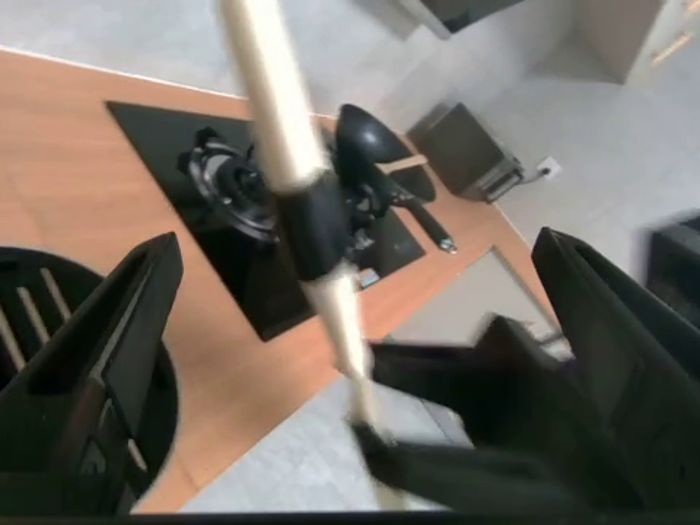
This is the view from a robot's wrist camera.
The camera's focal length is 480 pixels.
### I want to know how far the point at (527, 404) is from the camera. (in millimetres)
193mm.

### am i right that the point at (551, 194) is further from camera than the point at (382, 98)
Yes.

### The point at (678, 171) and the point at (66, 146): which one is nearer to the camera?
The point at (66, 146).

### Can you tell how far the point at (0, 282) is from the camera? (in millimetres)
197mm.

